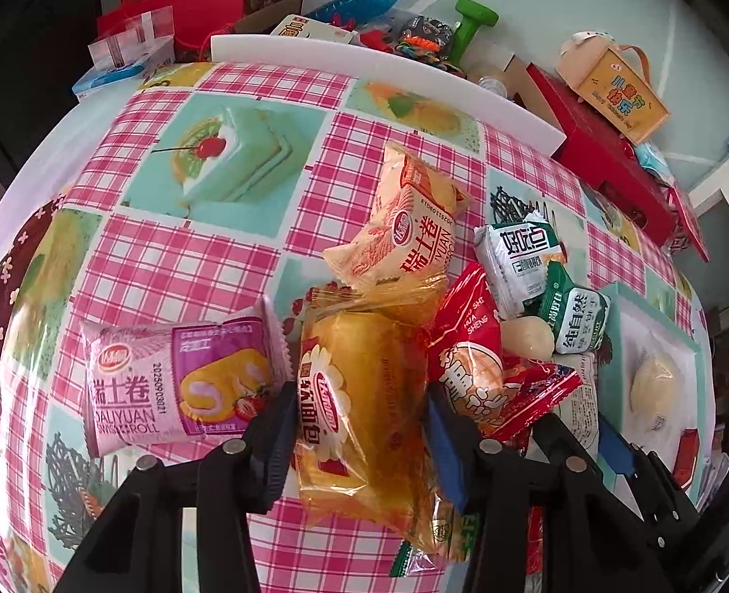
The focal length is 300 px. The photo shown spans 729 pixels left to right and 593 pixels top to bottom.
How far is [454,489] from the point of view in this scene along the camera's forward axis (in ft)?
0.224

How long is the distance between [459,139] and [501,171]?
44mm

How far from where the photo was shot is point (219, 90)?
18.5cm

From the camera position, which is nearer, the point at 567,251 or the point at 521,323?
the point at 521,323

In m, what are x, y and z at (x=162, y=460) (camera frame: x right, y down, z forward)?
(-0.099, 0.079, 0.108)

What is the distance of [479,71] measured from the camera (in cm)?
35.3

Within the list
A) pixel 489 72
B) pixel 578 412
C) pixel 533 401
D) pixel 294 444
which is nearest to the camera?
pixel 294 444

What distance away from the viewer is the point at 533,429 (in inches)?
5.08

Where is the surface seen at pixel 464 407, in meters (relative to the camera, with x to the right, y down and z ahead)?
(0.039, 0.043, 0.108)

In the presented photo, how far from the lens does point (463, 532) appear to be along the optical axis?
10.7 centimetres

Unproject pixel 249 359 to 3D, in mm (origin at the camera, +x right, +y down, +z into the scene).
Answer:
(-43, 23, 106)

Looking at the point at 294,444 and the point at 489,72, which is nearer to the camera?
the point at 294,444

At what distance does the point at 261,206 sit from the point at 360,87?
0.484 ft

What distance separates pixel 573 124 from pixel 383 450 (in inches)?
17.61

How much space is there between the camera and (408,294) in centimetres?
12.2

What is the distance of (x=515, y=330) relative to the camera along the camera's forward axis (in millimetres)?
144

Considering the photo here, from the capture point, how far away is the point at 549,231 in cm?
17.8

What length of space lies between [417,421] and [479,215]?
15.9cm

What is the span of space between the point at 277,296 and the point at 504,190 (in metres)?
0.193

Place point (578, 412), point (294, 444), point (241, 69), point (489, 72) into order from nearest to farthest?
point (294, 444)
point (578, 412)
point (241, 69)
point (489, 72)

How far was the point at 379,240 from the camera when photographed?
13.4 cm

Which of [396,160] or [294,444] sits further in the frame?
[396,160]

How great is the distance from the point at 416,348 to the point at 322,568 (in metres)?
0.123
